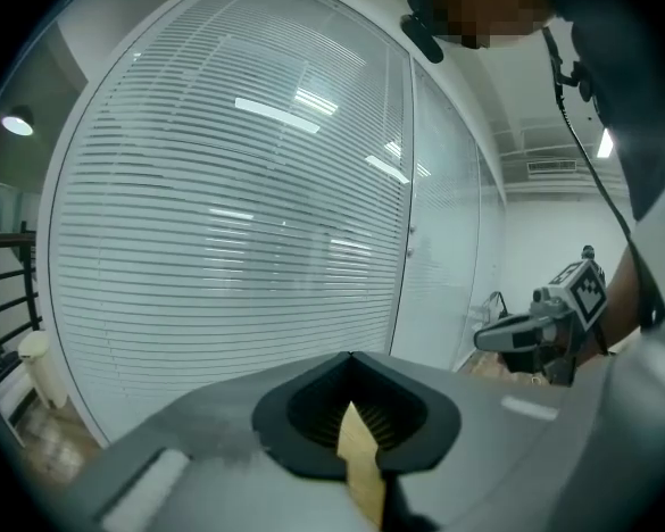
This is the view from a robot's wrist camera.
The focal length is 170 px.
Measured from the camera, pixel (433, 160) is 0.73 m away.
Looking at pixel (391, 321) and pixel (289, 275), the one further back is pixel (391, 321).
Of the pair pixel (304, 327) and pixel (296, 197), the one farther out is pixel (304, 327).
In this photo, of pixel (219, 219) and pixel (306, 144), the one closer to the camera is pixel (219, 219).
